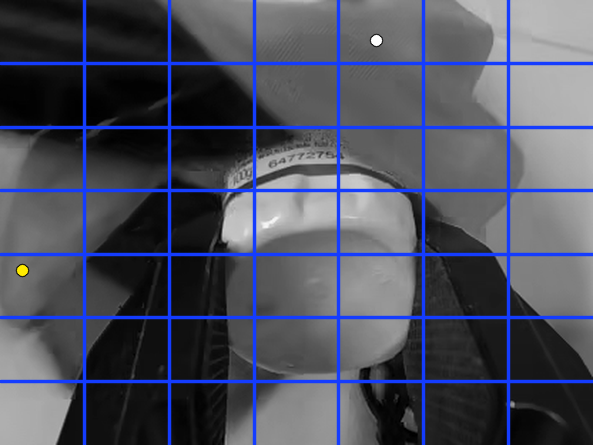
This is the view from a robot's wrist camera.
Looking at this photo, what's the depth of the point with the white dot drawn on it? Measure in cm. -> 8.4
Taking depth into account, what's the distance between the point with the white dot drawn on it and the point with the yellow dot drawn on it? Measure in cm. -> 6.8
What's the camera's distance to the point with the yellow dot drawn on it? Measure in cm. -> 9.1
